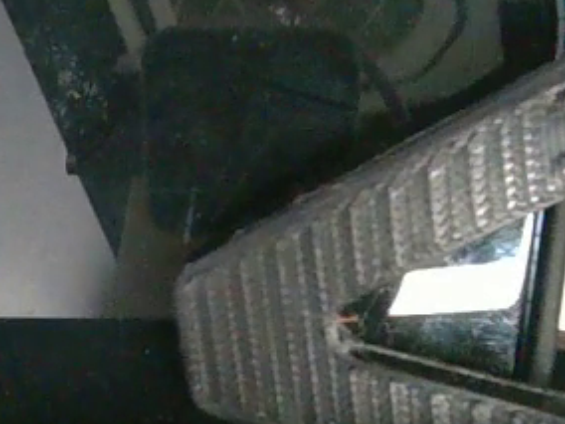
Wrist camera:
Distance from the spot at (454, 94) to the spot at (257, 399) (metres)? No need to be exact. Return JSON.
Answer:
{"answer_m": 0.04}
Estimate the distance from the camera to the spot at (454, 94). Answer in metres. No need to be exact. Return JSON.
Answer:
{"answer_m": 0.08}
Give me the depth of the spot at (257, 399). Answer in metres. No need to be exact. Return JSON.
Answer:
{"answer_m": 0.07}
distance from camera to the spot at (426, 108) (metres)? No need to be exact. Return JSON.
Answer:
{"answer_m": 0.08}
